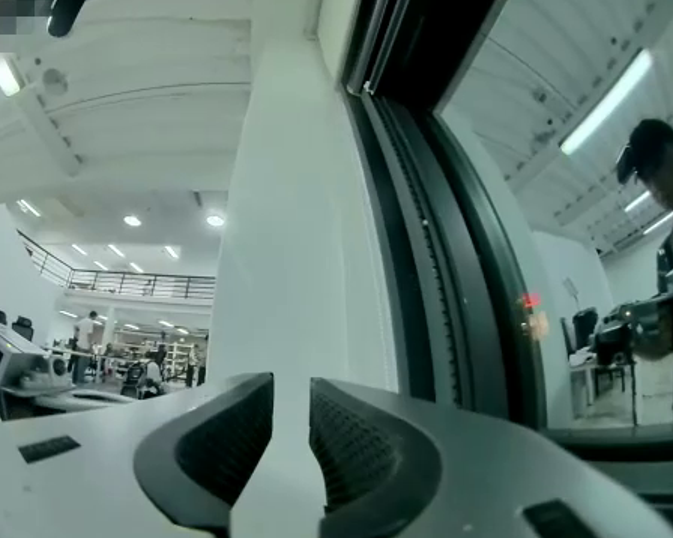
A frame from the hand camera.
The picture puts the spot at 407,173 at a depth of 35.8 cm.
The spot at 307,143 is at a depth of 41.1 cm.
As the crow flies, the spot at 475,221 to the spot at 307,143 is 33.4 cm.
